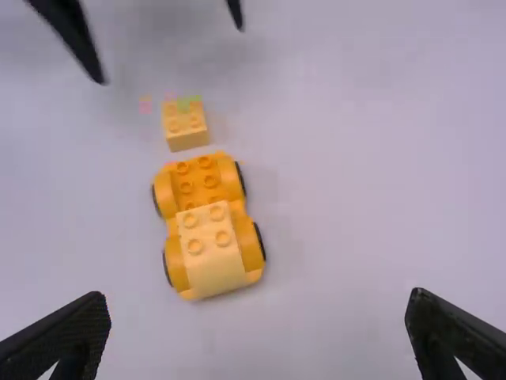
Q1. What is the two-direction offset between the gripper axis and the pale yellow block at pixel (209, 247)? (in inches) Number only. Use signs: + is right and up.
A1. -1.0, -1.2

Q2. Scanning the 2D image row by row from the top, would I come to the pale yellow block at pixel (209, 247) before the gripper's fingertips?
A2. yes

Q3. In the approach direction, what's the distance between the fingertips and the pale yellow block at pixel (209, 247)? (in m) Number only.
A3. 0.072

